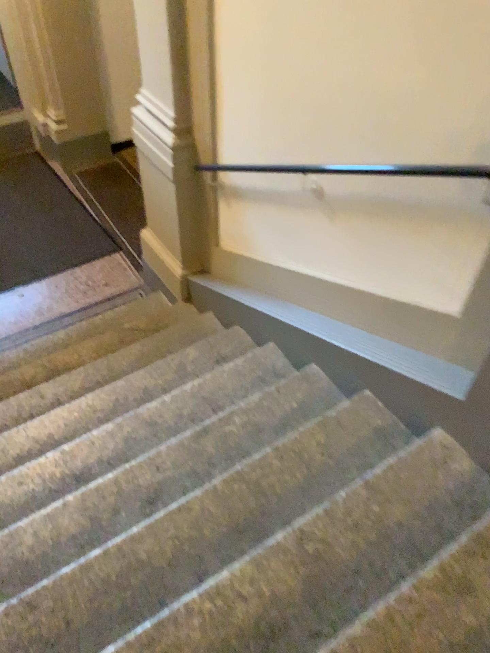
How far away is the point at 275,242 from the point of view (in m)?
2.73

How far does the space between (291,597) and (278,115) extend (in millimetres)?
1829

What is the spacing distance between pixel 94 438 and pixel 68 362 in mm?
972

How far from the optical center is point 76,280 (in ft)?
13.9

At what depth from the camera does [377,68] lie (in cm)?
173

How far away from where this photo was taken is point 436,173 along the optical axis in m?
1.69

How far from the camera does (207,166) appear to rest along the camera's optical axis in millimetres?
3016

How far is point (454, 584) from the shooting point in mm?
1408

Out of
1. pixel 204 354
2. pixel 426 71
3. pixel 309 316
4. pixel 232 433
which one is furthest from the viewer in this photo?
pixel 204 354

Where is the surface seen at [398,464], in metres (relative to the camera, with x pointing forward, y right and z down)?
(1.84, 0.53, 0.49)

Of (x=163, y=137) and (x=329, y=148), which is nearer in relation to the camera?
(x=329, y=148)

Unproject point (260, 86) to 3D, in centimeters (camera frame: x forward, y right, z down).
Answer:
(232, 7, -100)

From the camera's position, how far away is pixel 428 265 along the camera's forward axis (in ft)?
6.18

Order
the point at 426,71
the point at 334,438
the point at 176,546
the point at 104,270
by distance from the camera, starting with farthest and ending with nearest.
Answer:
the point at 104,270
the point at 334,438
the point at 176,546
the point at 426,71

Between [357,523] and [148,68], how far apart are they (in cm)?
254

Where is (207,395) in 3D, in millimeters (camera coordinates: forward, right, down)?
(2580, -179, 364)

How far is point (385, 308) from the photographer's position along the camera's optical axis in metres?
2.17

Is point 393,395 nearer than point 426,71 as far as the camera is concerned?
No

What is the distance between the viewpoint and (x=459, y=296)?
1787mm

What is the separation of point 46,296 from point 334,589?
10.7 ft

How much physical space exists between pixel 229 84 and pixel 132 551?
80.5 inches

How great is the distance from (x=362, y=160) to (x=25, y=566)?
1860 mm

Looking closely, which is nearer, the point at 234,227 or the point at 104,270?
the point at 234,227
